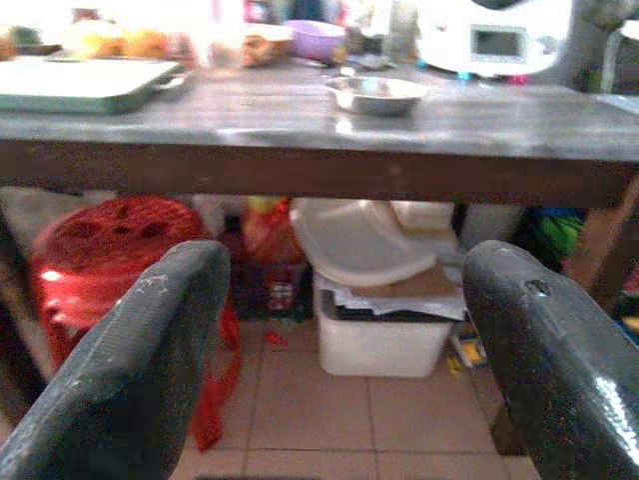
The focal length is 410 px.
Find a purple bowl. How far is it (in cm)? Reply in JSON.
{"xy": [316, 39], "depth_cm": 85.5}
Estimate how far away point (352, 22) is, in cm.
96.6
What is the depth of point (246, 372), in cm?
103.6
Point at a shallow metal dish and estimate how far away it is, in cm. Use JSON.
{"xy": [391, 100], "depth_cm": 50.6}
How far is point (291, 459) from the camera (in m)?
0.875
